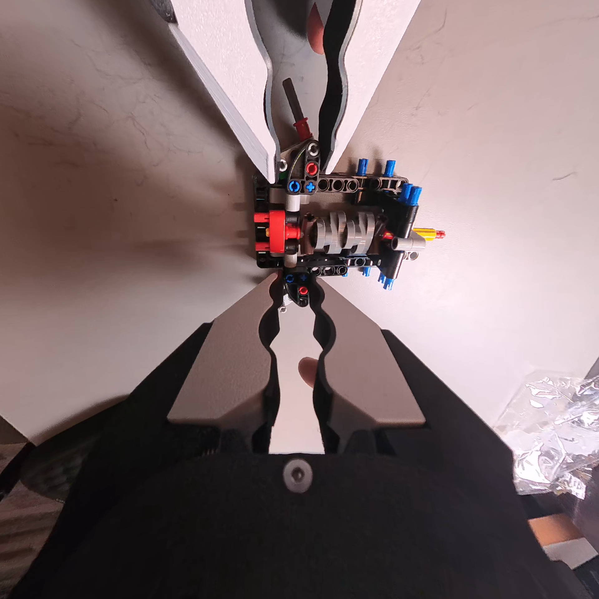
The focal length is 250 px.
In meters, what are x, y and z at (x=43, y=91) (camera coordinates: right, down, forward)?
(-0.116, -0.095, 0.114)

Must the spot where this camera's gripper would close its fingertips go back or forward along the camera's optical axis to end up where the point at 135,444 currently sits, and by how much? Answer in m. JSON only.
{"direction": "back", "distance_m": 0.095}

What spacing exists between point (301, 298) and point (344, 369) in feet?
0.26

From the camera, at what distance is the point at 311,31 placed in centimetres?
10.8

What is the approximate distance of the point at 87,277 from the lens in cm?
16.0

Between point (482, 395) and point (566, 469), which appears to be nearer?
point (482, 395)

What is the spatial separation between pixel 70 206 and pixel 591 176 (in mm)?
323

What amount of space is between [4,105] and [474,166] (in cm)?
24.6

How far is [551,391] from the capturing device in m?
0.28

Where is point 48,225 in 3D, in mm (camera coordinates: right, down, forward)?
(-142, -42, 142)

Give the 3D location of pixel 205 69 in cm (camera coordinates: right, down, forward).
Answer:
(-2.8, -6.8, 7.5)

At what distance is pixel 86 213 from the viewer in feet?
0.46

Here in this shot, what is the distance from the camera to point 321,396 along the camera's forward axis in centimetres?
7.5

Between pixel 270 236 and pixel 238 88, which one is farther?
pixel 270 236

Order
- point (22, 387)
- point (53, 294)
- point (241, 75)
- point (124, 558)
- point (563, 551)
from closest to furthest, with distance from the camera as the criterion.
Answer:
point (124, 558)
point (241, 75)
point (53, 294)
point (22, 387)
point (563, 551)

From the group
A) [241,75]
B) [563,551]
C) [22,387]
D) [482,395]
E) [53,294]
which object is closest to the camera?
[241,75]

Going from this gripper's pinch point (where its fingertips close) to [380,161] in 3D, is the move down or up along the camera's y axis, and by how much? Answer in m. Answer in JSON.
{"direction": "up", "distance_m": 0.066}

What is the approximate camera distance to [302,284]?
0.481 feet

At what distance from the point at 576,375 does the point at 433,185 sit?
30.0 cm

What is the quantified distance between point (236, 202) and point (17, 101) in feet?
0.34

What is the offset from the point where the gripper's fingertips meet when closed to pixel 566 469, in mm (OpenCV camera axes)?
(348, 236, 175)

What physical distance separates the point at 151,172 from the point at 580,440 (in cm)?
53.0

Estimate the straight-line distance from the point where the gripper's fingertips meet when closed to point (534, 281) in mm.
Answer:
200

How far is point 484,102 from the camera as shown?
5.43 inches

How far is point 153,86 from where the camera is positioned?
118mm

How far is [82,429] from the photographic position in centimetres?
21.5
